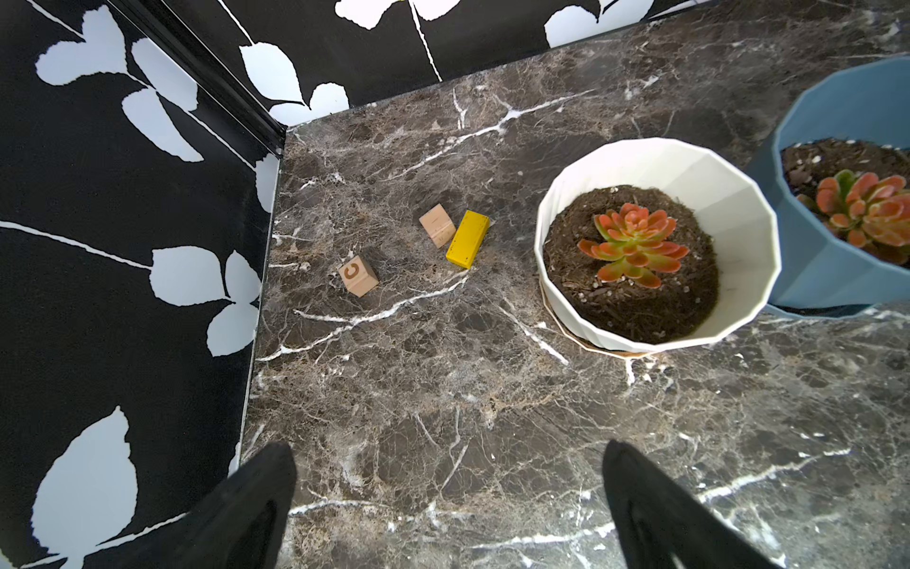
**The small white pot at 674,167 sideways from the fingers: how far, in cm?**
Right: 16.4 centimeters

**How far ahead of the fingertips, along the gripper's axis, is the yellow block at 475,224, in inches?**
Approximately 11.2 inches

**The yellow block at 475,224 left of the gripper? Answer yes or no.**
No

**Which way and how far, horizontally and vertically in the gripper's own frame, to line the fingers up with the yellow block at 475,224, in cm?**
Right: 3.2 centimeters, down: 2.6 centimeters

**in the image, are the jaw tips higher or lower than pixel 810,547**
Higher

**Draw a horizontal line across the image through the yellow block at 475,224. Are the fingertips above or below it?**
Below

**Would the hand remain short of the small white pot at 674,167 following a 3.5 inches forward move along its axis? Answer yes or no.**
Yes

